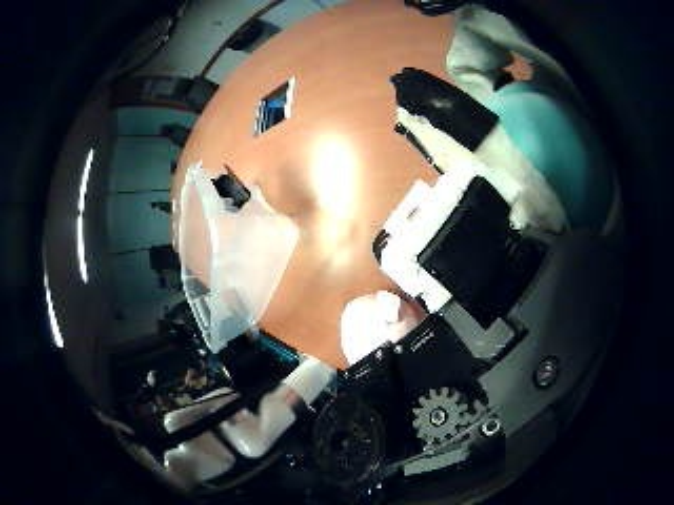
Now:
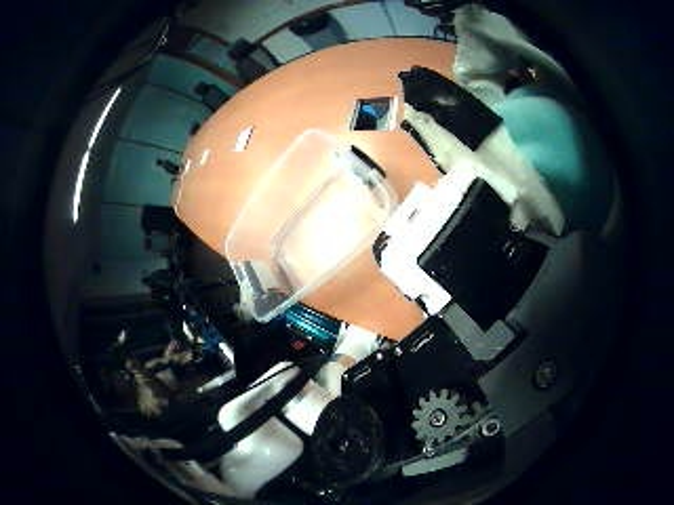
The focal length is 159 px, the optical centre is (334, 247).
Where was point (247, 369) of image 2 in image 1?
[249, 387]
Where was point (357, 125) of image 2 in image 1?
[266, 123]
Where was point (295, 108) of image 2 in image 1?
[223, 130]
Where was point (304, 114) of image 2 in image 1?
[227, 134]
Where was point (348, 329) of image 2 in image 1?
[304, 352]
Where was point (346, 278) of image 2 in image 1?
[280, 304]
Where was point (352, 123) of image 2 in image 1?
[258, 127]
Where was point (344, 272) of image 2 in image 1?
[276, 297]
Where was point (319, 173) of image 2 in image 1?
hidden
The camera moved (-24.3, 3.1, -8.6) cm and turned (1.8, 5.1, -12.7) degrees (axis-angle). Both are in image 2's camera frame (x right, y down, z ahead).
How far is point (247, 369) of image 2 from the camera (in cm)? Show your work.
Same point in image 1: (249, 387)
Lens distortion: too large to triangulate
Depth by eye: about 65.7 cm
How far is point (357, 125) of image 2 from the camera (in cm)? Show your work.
Same point in image 1: (266, 123)
Lens distortion: too large to triangulate
Depth by eye: about 47.0 cm
